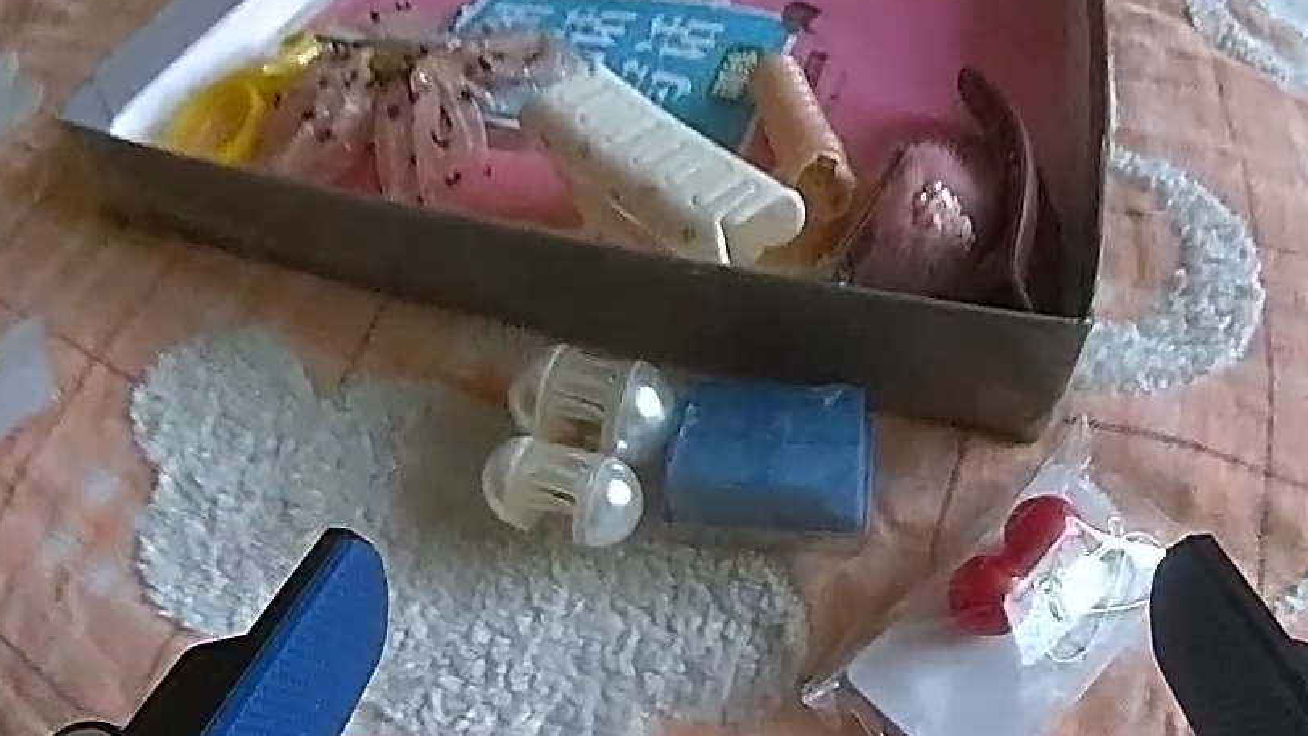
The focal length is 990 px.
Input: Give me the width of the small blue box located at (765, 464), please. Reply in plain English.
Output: The small blue box located at (765, 464) is roughly 43 millimeters across.
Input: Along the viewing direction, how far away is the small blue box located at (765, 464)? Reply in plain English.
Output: As far as I can tell, the small blue box located at (765, 464) is 203 millimeters from the camera.
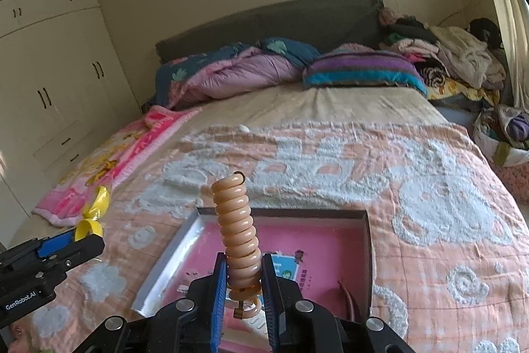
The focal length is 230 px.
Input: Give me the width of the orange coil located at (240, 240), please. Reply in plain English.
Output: The orange coil located at (240, 240) is roughly 16 millimeters across.
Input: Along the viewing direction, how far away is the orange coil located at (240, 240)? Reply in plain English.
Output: As far as I can tell, the orange coil located at (240, 240) is 112 millimeters from the camera.
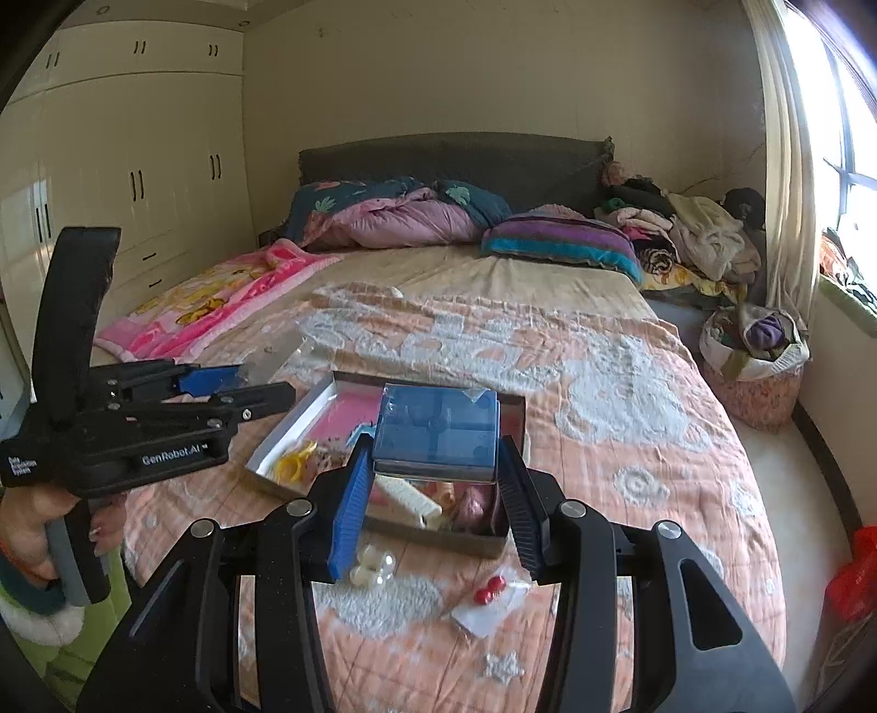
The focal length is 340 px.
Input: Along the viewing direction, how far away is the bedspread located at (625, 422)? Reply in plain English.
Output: As far as I can tell, the bedspread located at (625, 422) is 440 millimeters from the camera.
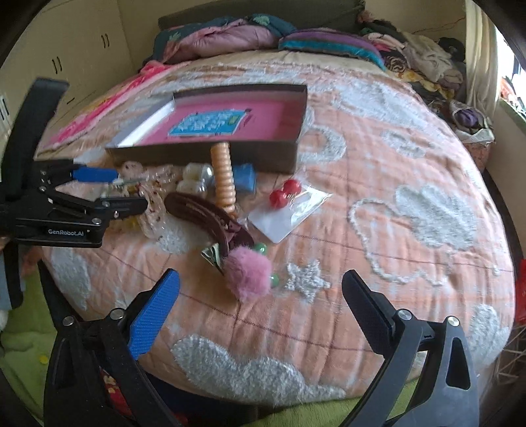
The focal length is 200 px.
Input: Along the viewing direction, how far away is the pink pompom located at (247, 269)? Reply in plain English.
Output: As far as I can tell, the pink pompom located at (247, 269) is 131 millimeters from the camera.
